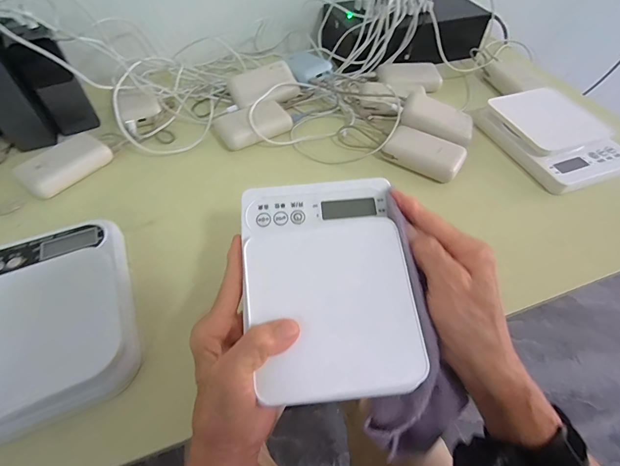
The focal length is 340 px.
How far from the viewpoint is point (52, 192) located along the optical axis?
1.342ft

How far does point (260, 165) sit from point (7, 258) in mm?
296

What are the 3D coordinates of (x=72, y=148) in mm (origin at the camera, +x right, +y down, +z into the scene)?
(-310, -110, 439)

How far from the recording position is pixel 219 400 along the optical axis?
0.722 ft

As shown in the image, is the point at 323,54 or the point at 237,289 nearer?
the point at 237,289

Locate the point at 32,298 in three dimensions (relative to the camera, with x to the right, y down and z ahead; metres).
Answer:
(-0.247, 0.058, 0.299)

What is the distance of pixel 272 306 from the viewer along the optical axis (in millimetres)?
259

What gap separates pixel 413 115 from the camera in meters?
0.474

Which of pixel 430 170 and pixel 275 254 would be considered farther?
pixel 430 170

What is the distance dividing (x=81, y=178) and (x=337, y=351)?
39.3 centimetres

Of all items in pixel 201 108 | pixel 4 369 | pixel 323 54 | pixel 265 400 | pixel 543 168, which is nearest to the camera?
pixel 265 400

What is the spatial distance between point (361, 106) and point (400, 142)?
117 mm

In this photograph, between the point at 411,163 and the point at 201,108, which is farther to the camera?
the point at 201,108

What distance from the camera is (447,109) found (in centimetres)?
48.6

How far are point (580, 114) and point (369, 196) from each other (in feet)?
1.330

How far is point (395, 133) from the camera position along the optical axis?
0.462 meters

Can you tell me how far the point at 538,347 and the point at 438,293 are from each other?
107.0 cm

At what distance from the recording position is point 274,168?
46.2 cm

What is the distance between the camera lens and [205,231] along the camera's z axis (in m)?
0.399

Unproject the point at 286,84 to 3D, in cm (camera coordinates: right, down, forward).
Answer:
(-3.7, -23.5, 53.3)

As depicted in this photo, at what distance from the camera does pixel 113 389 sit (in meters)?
0.270

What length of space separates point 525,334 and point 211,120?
1123mm

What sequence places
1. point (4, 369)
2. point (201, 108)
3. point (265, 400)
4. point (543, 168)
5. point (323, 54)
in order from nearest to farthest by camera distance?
point (265, 400)
point (4, 369)
point (543, 168)
point (201, 108)
point (323, 54)
